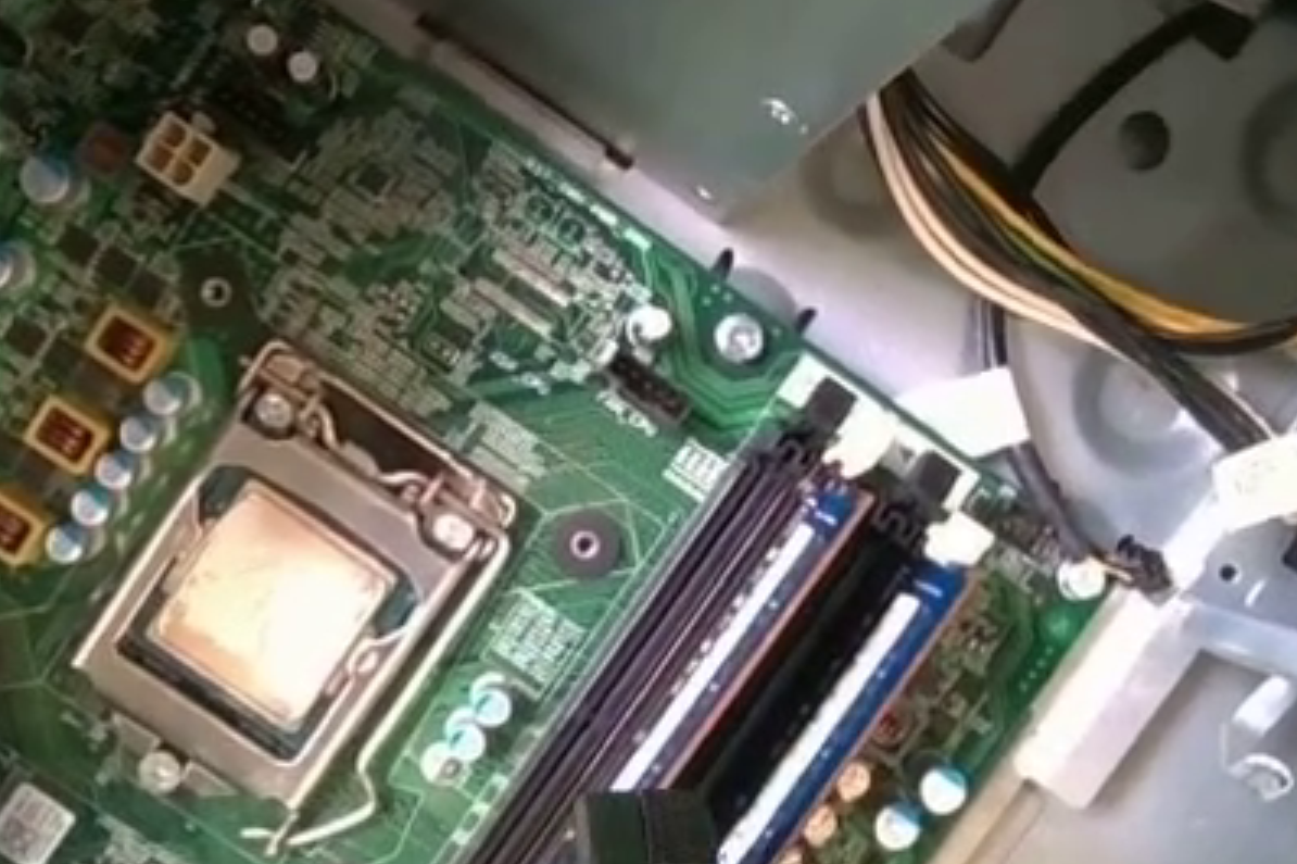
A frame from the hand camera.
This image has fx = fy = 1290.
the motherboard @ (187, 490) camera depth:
21.3 cm
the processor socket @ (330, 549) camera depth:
21.3 cm
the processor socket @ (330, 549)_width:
5.0 cm
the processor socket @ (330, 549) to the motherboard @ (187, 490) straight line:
2.6 cm
